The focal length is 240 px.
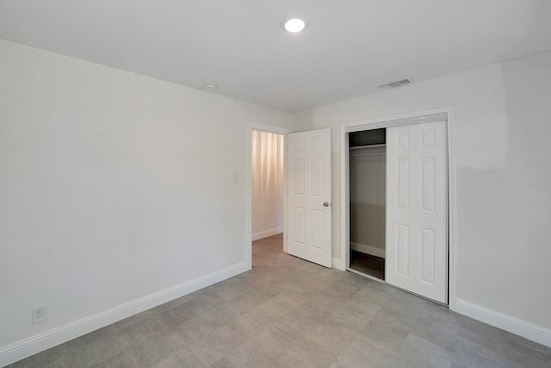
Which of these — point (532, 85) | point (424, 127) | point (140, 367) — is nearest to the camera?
point (140, 367)

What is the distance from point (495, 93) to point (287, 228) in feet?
10.1

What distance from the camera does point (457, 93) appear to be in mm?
2488

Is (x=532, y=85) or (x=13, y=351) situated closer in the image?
(x=13, y=351)

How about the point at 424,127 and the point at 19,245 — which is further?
the point at 424,127

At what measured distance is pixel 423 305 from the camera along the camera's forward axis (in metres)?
2.65

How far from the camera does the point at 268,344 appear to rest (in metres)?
2.03

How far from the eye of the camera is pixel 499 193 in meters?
2.29

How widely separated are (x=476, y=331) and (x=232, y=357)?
7.13 feet

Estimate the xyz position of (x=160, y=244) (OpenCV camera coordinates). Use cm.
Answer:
(-127, 67, 262)

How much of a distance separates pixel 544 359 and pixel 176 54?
3.83 meters

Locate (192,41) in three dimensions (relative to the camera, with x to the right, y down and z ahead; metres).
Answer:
(-0.65, -1.11, 1.86)

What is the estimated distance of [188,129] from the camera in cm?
281

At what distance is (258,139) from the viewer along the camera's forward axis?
5.19 metres

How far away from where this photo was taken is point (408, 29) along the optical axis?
1.74 m

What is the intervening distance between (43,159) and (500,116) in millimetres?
3999

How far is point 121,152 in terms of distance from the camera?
2.32 meters

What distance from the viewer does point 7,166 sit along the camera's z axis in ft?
5.84

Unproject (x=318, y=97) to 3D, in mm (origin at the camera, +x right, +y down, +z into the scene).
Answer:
(576, -1163, 3272)

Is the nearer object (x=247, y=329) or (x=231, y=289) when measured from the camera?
(x=247, y=329)

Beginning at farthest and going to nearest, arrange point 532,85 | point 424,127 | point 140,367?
point 424,127, point 532,85, point 140,367

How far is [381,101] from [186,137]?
7.93 ft

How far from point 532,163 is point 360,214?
2421 mm
